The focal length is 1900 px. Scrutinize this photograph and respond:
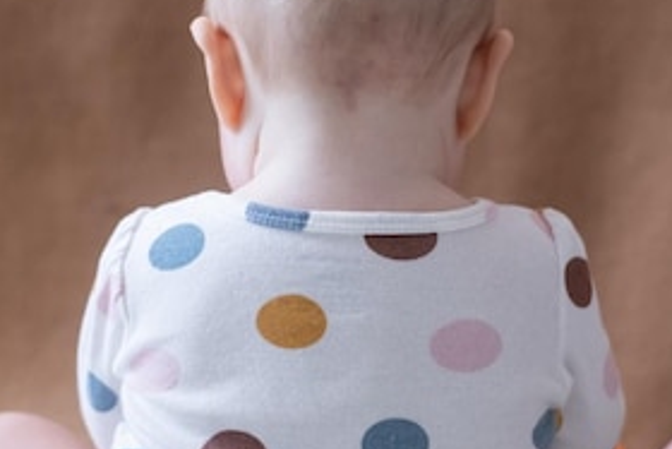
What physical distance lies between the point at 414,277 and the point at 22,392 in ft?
2.67

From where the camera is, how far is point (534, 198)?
171cm

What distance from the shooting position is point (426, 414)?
1.02 metres

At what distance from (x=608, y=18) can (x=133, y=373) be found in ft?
2.49

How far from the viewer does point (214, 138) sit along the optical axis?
5.74 feet

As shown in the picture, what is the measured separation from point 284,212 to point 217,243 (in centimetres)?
4

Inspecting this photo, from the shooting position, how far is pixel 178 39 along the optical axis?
176 centimetres

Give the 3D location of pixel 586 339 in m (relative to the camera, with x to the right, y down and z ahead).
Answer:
(0.14, 0.07, 1.09)

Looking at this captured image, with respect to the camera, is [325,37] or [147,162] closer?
[325,37]

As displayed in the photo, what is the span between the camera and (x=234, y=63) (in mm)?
1098

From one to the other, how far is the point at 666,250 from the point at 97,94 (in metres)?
0.54

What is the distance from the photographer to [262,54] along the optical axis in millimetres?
1067

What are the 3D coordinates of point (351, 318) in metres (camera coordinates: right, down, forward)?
(0.01, 0.05, 1.02)

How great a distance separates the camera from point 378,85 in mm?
1051

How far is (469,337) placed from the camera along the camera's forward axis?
1037 millimetres

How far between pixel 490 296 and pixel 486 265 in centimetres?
2

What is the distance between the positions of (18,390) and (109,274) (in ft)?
2.29

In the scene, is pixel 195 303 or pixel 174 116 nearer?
pixel 195 303

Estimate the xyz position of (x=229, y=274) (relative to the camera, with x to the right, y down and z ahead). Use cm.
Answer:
(-6, 3, 103)

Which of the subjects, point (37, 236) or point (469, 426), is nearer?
point (469, 426)

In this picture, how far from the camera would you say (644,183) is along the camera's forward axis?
1.68 metres
